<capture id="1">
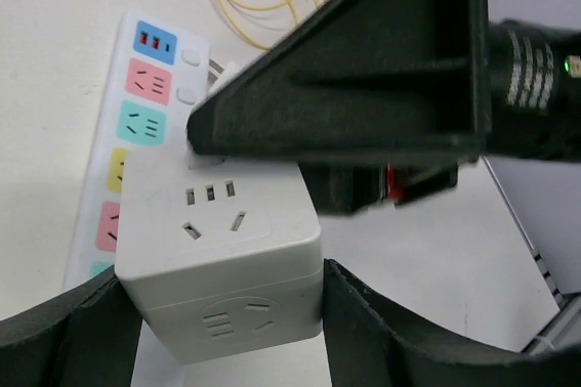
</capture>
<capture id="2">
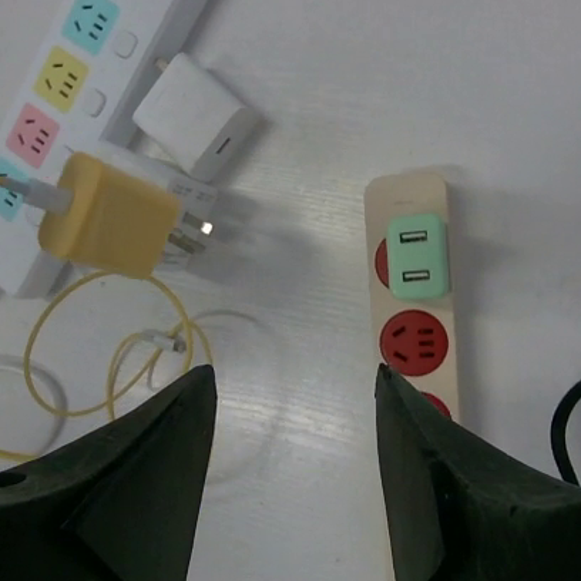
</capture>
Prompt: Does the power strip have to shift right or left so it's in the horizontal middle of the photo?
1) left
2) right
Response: 2

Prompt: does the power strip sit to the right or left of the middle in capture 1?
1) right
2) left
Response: 2

